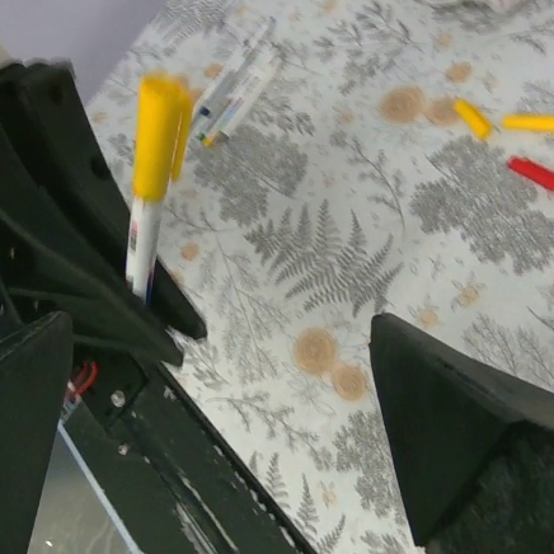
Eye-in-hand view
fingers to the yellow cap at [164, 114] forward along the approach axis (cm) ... 3.9
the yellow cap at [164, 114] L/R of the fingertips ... left
